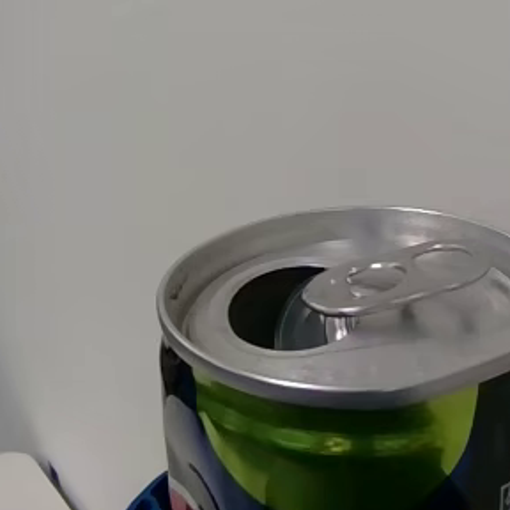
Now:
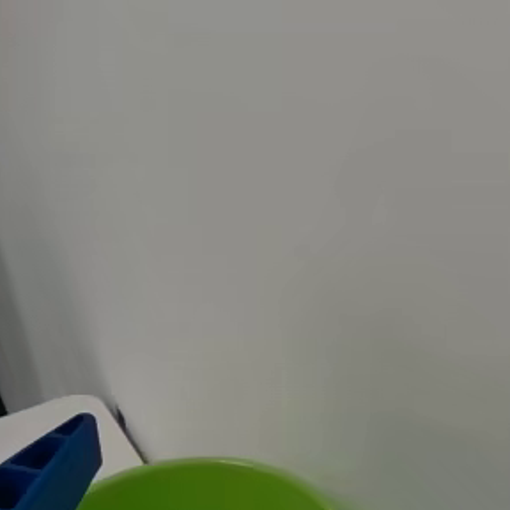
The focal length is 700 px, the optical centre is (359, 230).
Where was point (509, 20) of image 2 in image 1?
[473, 65]
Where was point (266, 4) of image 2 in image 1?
[205, 43]
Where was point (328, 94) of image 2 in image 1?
[276, 139]
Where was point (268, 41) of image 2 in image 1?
[208, 82]
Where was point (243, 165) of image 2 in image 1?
[183, 211]
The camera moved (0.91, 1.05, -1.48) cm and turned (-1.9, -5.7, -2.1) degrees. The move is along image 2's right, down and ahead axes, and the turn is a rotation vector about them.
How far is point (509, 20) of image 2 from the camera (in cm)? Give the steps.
In image 1: (473, 65)
Lens distortion: small
With the camera's turn undone = (473, 65) rotated by (1.9, 5.7, 2.1) degrees = (554, 42)
Disparity in x = 554 - 509 = 45 px
Pixels from centre = 554 - 359 = 195 px
Depth = (focal length * move right - pixels from centre * move ahead) / disparity = (700 * 0.91 - 195 * (-1.48)) / 45 = (637 - (-288.6)) / 45 = 925.6 / 45 = 20.6 cm
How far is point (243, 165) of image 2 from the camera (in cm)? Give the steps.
In image 1: (183, 211)
Lens distortion: small
With the camera's turn undone = (183, 211) rotated by (1.9, 5.7, 2.1) degrees = (256, 183)
Disparity in y = 183 - 165 = 18 px
Pixels from centre = 183 - 230 = -47 px
Depth = (focal length * move down - pixels from centre * move ahead) / disparity = (700 * 1.05 - (-47) * (-1.48)) / 18 = (735 - 69.56) / 18 = 665.44 / 18 = 37.0 cm
